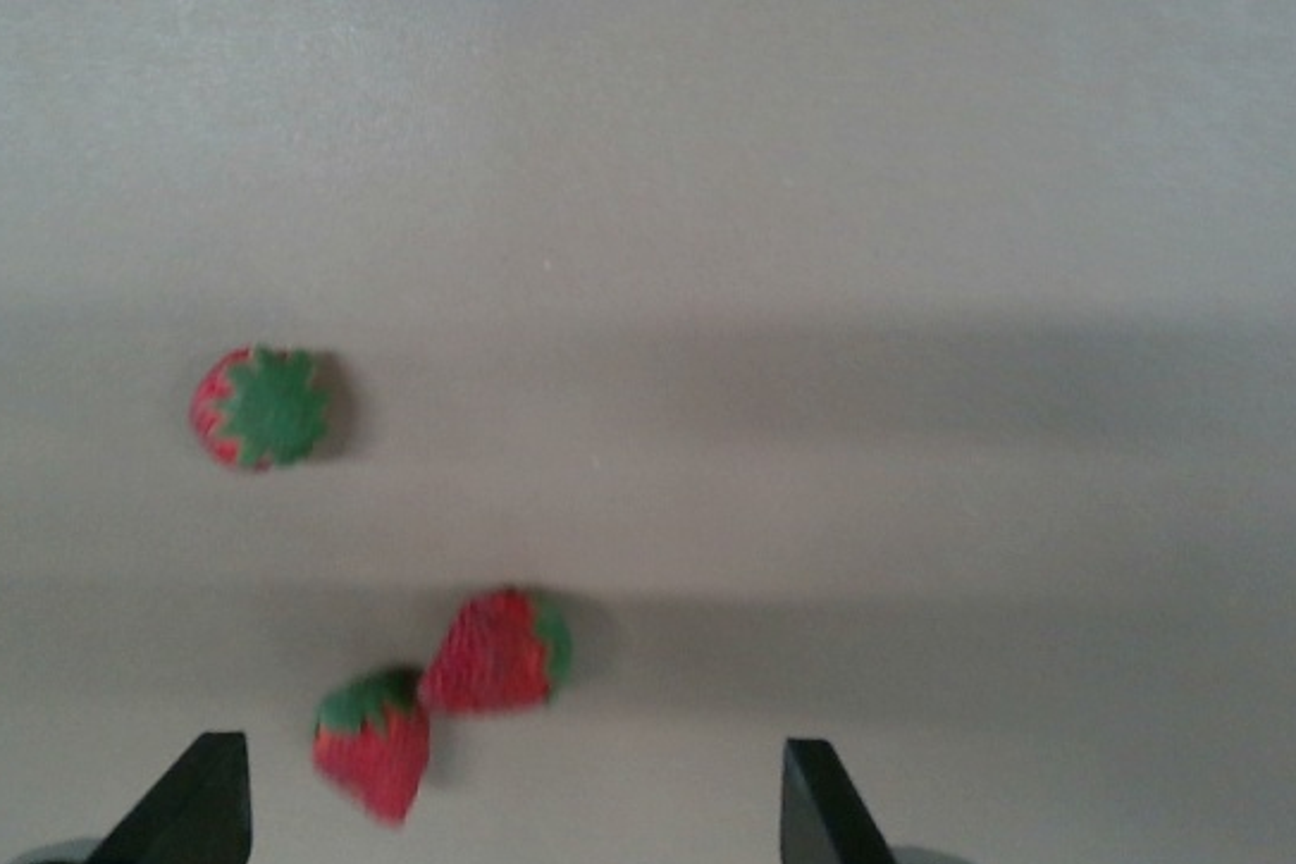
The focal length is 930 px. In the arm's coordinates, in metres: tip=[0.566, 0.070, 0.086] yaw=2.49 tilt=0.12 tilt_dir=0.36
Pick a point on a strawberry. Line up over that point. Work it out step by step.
Strawberry: at (502, 657)
Spot straight below the gripper: (563, 573)
Error right in the image ~ -0.014 m
Error up in the image ~ -0.015 m
Image right, in the arm's axes = (cos(yaw), sin(yaw)) = (cos(2.49), sin(2.49)) = (-0.795, 0.606)
Image up, in the arm's axes = (-sin(yaw), cos(yaw)) = (-0.606, -0.795)
Move = error right * image right + error up * image up = -0.014 * (-0.795, 0.606) + (-0.015) * (-0.606, -0.795) = (0.020, 0.003) m
Goal = tip + move = (0.566, 0.070) + (0.020, 0.003) = (0.586, 0.073) m
Distance to move = sqrt(0.020**2 + 0.003**2) = 0.02022 m
Already lined up (within 0.02 m)? 0.02022 >= 0.02, so no
